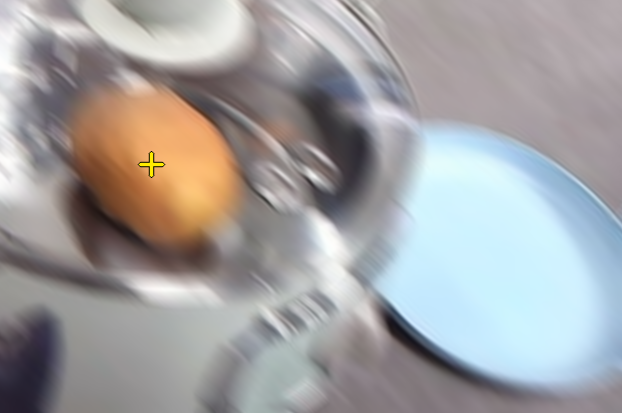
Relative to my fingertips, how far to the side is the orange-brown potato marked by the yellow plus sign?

Left 3.4 inches.

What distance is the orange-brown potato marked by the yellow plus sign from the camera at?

14.8 inches.

